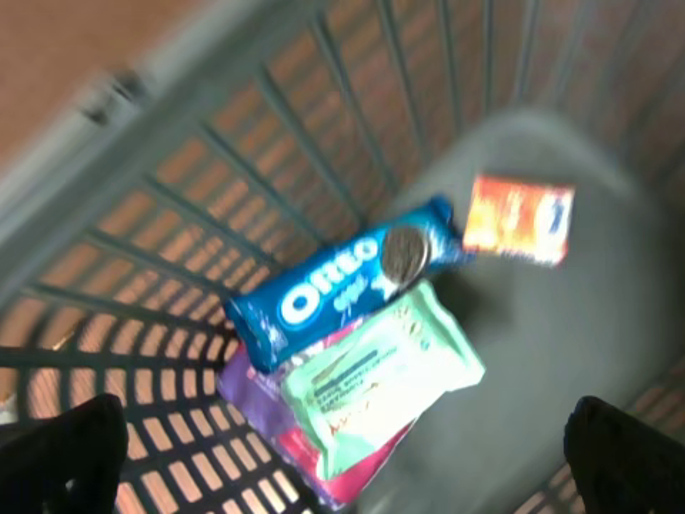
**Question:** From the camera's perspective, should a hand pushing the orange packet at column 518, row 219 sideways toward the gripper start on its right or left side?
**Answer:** Right.

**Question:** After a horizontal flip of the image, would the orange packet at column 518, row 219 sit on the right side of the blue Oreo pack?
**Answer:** No.

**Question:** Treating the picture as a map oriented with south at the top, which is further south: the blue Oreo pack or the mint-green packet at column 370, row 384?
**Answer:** The blue Oreo pack.

